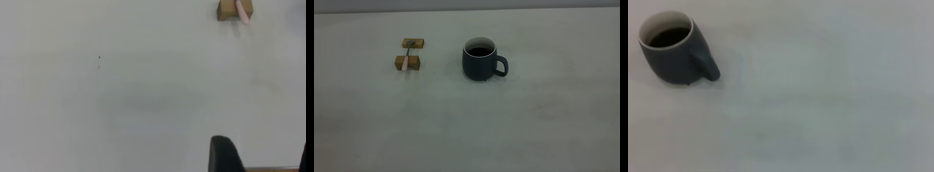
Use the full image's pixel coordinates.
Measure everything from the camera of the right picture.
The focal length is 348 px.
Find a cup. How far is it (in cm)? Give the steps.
Pixel: (677, 54)
Edge pixels: (648, 63), (704, 38)
Size in the image = sqrt((704 - 648)**2 + (63 - 38)**2) = 61 px
Actual size ~ 9.1 cm
Depth = focal length * actual size / size in the image = 348 * 9.1 / 61 = 51.9 cm
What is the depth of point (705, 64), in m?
0.533
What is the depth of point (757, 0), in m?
0.660
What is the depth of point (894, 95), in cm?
56.4
